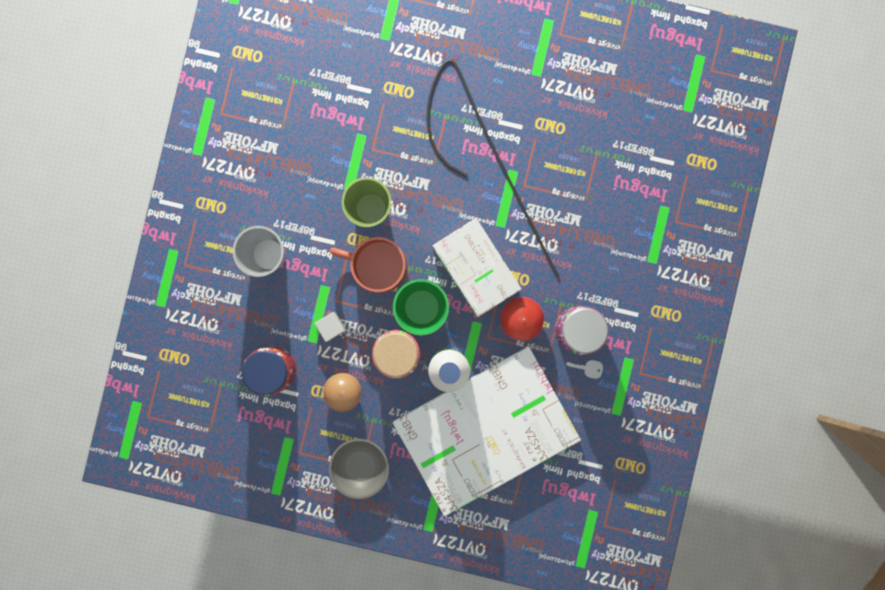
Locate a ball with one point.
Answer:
[342,392]

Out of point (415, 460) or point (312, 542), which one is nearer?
point (415, 460)

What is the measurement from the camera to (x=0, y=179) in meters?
2.759

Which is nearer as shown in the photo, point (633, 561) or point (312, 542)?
point (633, 561)

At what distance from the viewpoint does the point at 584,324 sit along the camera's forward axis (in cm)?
170.8

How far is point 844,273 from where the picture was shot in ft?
9.042

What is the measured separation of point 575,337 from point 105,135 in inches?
58.78

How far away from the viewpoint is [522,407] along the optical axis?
177.5cm

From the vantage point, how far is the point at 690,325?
180.5 centimetres

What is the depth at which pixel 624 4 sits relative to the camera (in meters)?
1.812

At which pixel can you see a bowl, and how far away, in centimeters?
[359, 468], 179.8 centimeters

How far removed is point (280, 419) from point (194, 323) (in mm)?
196

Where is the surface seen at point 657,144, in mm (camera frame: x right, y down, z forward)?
(326, -228, 1809)

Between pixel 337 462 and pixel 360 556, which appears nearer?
pixel 337 462

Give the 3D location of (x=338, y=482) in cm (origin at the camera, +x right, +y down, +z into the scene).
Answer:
(-15.4, 27.9, 178.1)

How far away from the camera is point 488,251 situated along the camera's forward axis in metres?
1.737

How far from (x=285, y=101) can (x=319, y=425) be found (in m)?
0.492

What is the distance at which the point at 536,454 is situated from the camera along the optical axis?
1.774 metres

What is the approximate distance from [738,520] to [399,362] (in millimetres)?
1349
